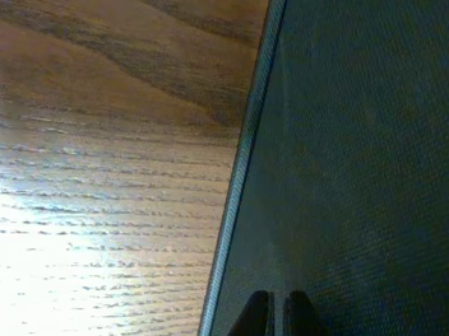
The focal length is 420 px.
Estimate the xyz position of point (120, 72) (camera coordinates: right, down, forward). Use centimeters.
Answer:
(-2.5, -2.4, 10.6)

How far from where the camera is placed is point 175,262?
134 mm

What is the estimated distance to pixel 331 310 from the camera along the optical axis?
86 millimetres

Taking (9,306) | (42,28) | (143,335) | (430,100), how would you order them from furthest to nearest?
(143,335) → (9,306) → (42,28) → (430,100)

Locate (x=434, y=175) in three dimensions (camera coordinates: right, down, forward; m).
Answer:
(0.035, 0.001, 0.065)

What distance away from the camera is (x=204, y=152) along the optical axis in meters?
0.123

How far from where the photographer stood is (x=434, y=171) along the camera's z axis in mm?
65

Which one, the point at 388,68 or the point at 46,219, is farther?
the point at 46,219

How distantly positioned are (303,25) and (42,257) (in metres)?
0.091

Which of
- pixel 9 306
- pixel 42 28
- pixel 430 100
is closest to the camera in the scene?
pixel 430 100

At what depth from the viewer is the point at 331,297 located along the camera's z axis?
87 mm

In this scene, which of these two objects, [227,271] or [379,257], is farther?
[227,271]

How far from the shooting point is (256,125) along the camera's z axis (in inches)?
4.68

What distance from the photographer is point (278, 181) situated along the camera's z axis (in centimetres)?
10.7

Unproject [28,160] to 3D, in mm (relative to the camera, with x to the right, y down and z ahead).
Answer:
(-47, -2, 106)

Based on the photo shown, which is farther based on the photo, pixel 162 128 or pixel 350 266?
pixel 162 128

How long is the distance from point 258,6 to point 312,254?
0.220ft

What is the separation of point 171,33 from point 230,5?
1.7 centimetres

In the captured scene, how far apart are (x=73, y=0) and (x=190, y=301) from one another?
0.097 metres

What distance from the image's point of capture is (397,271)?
0.233 ft

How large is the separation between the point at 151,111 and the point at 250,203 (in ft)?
0.123

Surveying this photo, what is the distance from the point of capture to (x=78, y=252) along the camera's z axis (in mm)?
120

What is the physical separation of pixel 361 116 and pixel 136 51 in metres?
0.058
